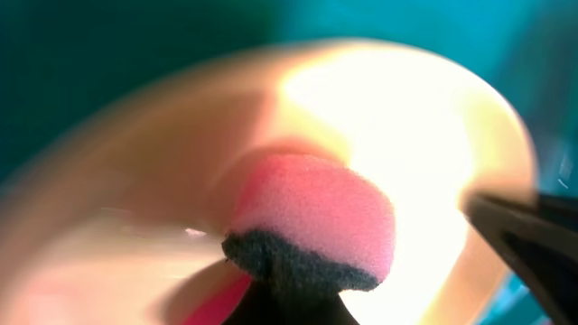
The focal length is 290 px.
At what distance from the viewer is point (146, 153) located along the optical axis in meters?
0.077

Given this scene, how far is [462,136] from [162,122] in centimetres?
10.3

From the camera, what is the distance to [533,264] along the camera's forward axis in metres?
0.106

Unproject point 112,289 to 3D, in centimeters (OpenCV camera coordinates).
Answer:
(-5.7, 4.0, 9.3)

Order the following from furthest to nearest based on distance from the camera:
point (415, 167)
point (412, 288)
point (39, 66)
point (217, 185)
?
point (412, 288) > point (415, 167) > point (217, 185) > point (39, 66)

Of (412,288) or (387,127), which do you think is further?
(412,288)

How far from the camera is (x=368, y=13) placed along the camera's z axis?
8.0cm

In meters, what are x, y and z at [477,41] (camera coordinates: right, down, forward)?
(0.062, -0.040, 0.096)

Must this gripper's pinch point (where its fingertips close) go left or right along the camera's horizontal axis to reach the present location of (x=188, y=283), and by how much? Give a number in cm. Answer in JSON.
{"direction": "left", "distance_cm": 3.4}

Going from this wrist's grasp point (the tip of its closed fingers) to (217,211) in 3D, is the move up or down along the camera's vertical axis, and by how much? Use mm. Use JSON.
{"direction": "up", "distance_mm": 19}

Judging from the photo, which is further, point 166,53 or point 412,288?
point 412,288

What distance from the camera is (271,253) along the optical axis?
0.070 meters

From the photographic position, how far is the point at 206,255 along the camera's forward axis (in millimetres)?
96

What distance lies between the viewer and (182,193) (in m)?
0.085

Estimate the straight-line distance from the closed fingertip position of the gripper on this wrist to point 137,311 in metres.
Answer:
0.055

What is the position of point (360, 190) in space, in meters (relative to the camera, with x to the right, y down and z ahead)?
(0.018, 0.007, 0.076)

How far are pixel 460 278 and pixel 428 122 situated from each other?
9.1 centimetres

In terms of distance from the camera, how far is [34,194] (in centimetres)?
7.4

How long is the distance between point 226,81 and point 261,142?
1.9cm

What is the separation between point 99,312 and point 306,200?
0.269ft

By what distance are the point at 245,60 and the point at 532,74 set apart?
110 millimetres

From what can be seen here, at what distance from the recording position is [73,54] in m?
0.064

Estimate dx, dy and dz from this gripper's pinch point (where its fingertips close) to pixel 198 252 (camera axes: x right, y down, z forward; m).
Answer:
(-0.029, -0.005, 0.000)

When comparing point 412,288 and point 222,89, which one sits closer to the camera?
point 222,89

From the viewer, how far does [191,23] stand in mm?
68

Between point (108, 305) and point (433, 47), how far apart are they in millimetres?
134

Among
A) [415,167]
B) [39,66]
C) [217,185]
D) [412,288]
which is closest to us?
[39,66]
